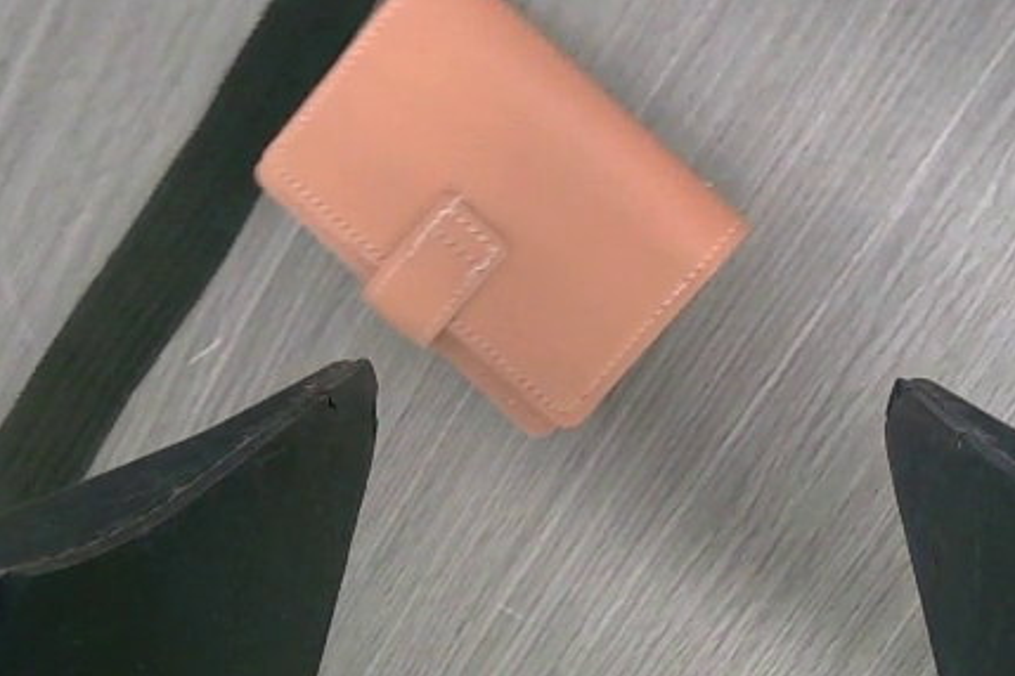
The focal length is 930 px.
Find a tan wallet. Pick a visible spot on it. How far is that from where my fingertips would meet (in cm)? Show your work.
Where the fingertips would meet: pixel (627, 392), depth ≈ 14.9 cm
Tan wallet: pixel (512, 221), depth ≈ 22.9 cm
Ahead = object depth - fingertip depth = 22.9 - 14.9 = 8.0 cm
Right of the fingertips ≈ -3.0 cm
Down from the fingertips ≈ -3.3 cm
Straight-line distance = sqrt(ahead^2 + right^2 + down^2) = sqrt(8.0^2 + (-3.0)^2 + (-3.3)^2) = 9.2 cm
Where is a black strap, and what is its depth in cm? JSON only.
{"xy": [133, 306], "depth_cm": 26.0}
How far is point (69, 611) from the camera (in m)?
0.071
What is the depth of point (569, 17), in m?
0.241
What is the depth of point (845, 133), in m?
0.239
